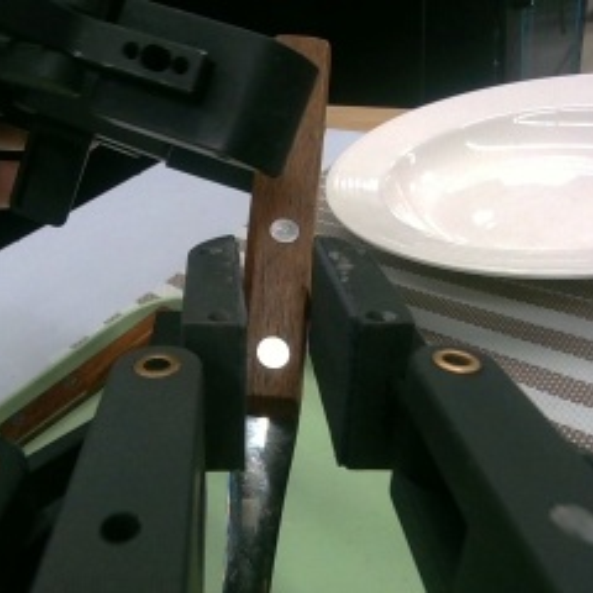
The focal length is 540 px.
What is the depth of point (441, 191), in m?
0.309
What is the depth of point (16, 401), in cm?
24.4
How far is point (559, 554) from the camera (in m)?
0.045
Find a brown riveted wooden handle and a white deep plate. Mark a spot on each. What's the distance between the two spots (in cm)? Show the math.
Brown riveted wooden handle: at (285, 191), depth ~ 10.4 cm
White deep plate: at (576, 176), depth ~ 28.5 cm
Difference across the image ~ 17.8 cm
Depth difference = 28.5 - 10.4 = 18.1 cm
Total distance = sqrt(difference across the image**2 + depth difference**2) = sqrt(17.8**2 + 18.1**2) = 25.4 cm
